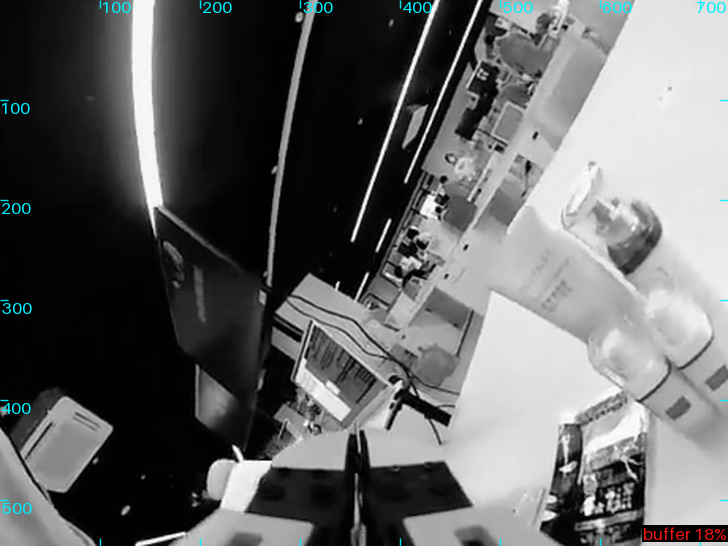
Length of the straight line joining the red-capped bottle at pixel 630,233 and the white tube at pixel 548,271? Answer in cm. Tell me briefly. ~5.5 cm
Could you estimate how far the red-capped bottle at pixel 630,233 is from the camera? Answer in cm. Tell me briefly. Roughly 13.0 cm.
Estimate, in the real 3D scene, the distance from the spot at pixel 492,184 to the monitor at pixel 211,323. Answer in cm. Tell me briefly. It's about 249.7 cm.
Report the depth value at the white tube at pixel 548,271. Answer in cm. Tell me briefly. Roughly 17.1 cm from the viewpoint.
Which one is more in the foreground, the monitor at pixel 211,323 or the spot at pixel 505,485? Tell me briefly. The closer one is the spot at pixel 505,485.
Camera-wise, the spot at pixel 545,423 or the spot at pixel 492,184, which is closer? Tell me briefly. Going with the spot at pixel 545,423.
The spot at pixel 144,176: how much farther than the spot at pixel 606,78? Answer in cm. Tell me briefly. Around 89.4 cm deeper.
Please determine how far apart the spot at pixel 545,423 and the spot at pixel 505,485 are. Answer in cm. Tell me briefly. Around 8.6 cm, point to point.
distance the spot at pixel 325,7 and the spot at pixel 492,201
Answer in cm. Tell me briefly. About 240.8 cm.
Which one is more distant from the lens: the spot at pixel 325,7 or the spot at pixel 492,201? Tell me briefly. The spot at pixel 492,201 is further.
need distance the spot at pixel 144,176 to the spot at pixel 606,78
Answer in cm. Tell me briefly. Around 206.1 cm, point to point.
